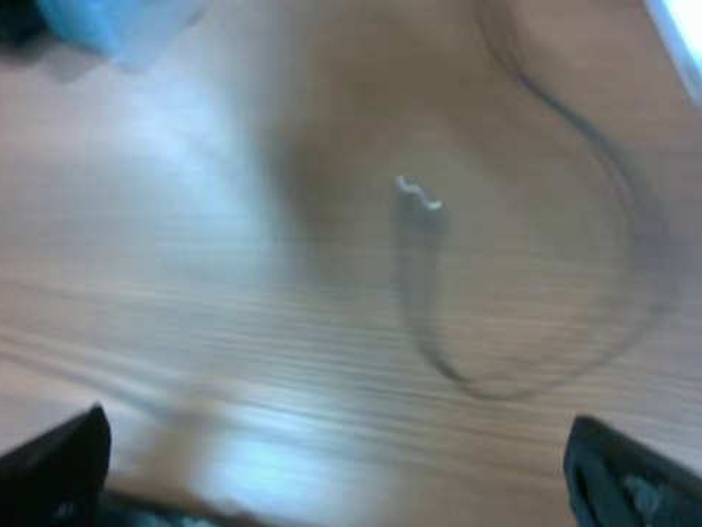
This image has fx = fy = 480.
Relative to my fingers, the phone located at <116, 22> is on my left.
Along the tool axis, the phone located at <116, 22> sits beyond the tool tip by 18.2 cm.
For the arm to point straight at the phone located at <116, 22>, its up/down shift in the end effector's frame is 8.2 cm up.
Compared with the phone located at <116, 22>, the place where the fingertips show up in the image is lower.
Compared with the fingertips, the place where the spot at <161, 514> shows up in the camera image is lower.
